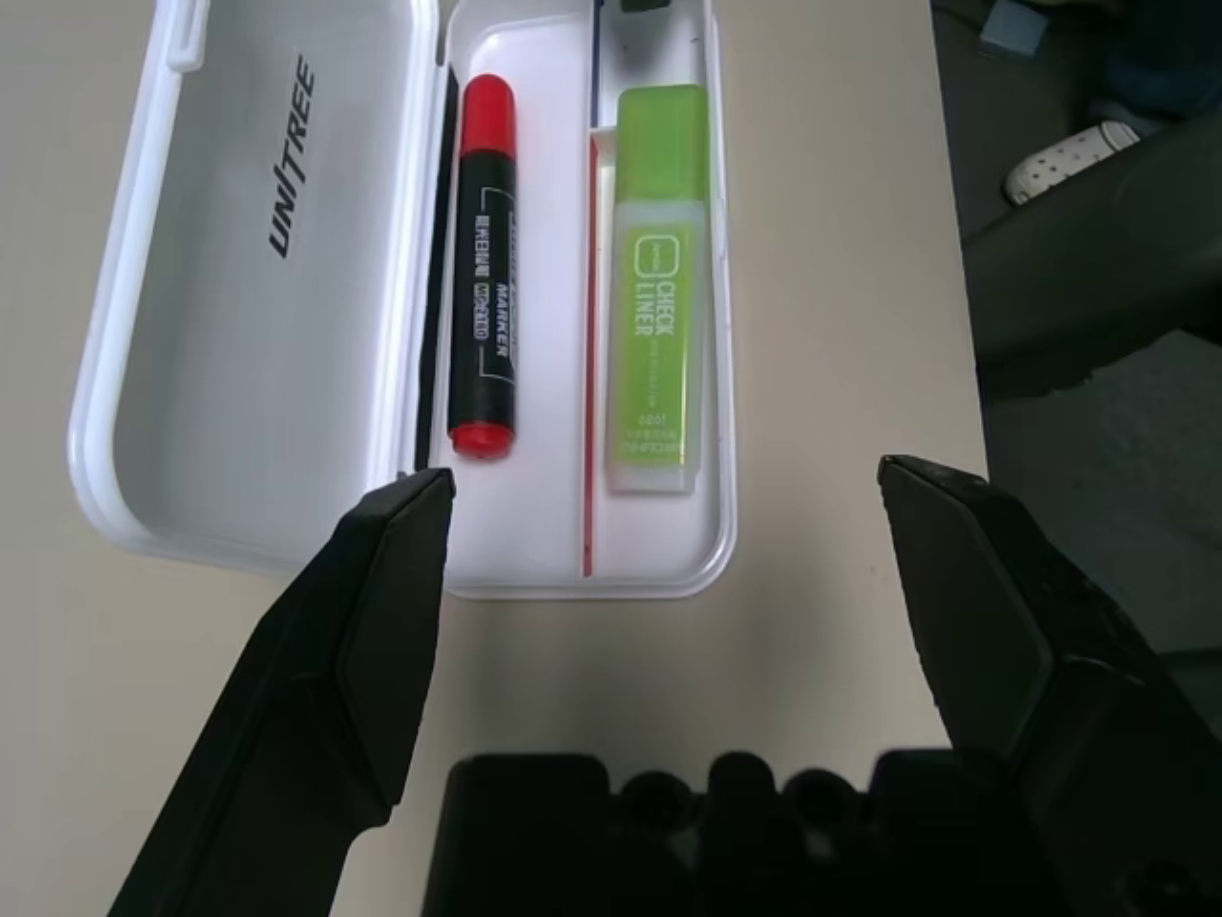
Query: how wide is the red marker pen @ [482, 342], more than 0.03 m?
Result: Nope.
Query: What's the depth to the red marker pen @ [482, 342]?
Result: 209 mm.
